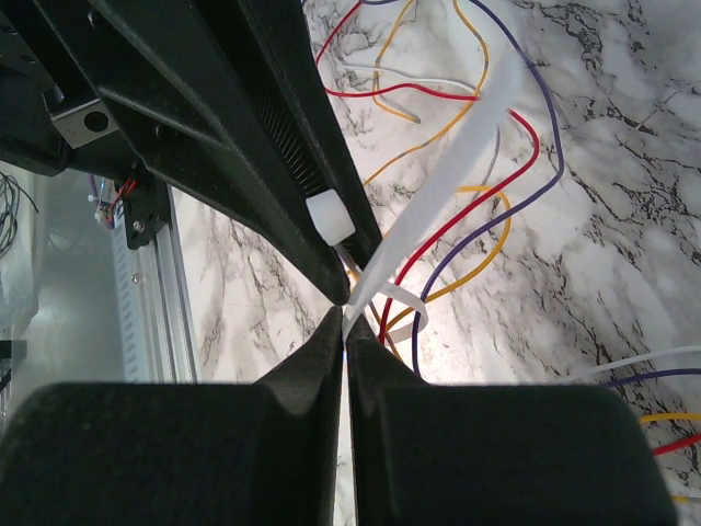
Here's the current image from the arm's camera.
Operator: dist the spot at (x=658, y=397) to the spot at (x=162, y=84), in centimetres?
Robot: 18.0
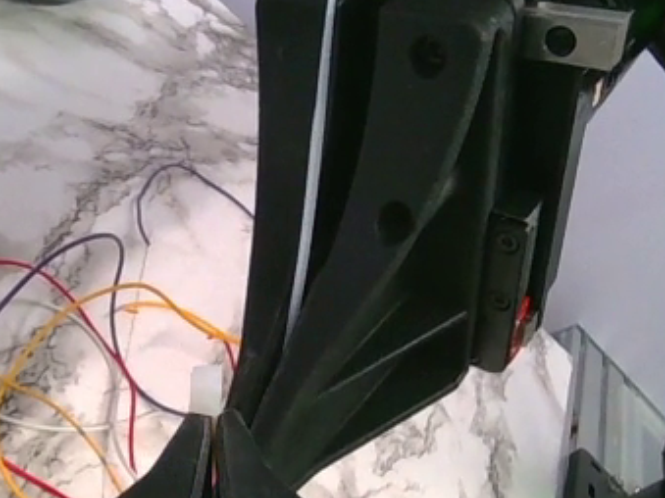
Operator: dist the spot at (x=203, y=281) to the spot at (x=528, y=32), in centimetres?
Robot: 27.4
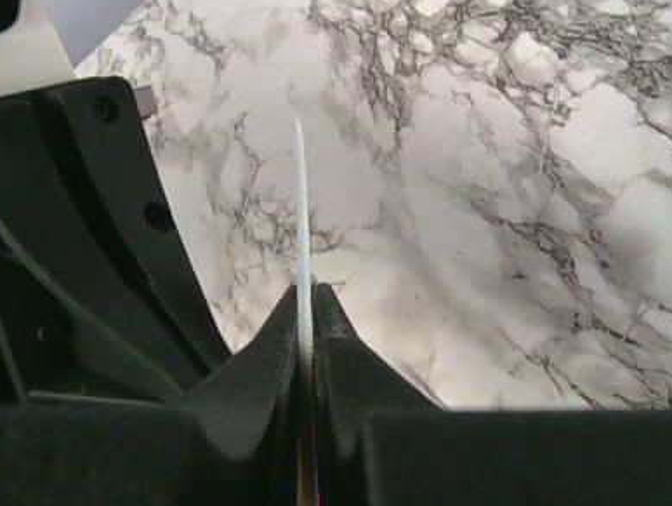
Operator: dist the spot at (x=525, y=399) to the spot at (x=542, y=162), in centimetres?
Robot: 11.2
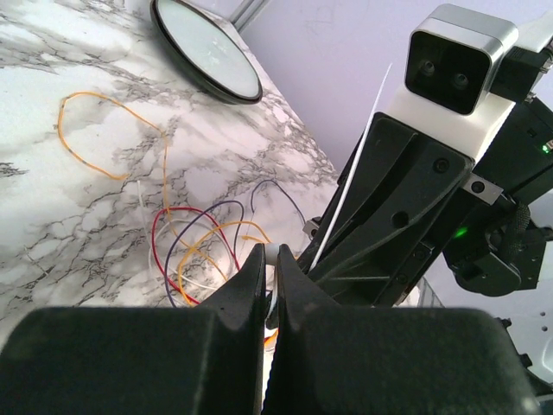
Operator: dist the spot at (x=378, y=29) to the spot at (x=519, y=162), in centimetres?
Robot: 57.7
